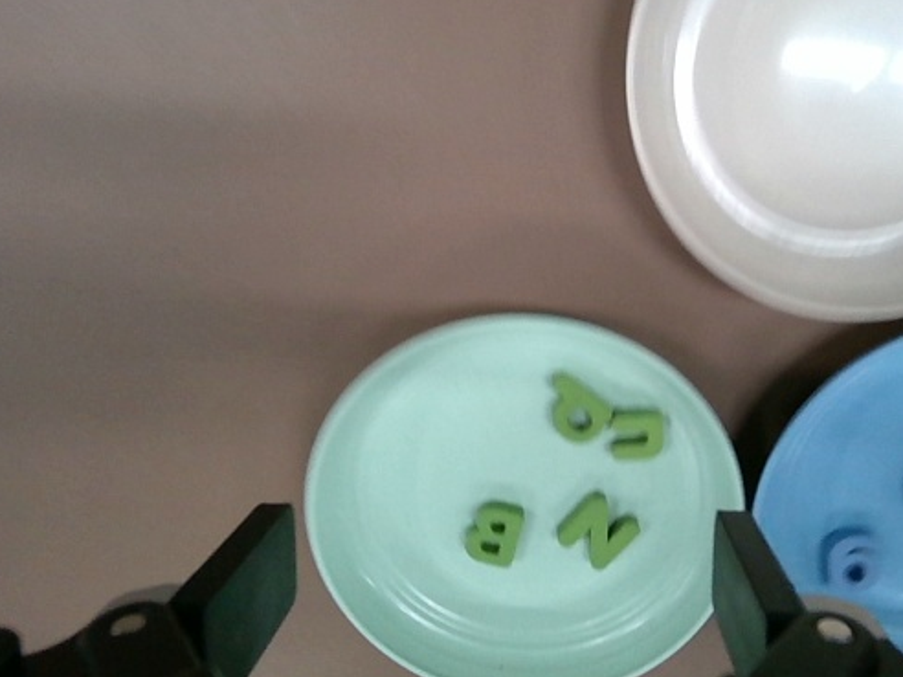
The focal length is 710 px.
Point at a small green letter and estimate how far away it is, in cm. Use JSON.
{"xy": [490, 542], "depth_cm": 34.7}
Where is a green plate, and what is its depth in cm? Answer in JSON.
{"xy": [457, 432], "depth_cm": 33.5}
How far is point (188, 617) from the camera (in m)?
0.11
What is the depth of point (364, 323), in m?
0.33
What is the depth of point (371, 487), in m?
0.34
